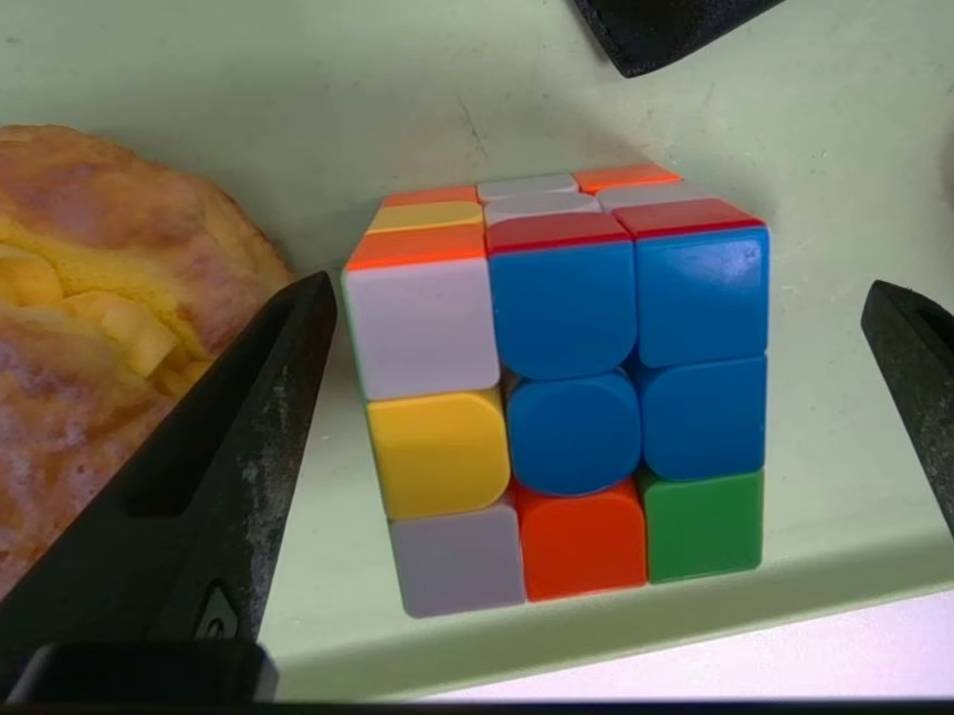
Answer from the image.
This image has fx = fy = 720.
### What's the cube @ (561, 388)'s width? Roughly is fine. Reply in plain English.
2 cm wide.

### So how far away from us is the cube @ (561, 388) in this picture? Roughly is fine. Reply in plain English.
10 cm from the camera.

### Depth estimate for the bun @ (2, 360), please. Roughly is fine. Reply in plain English.
I'd estimate 9 cm.

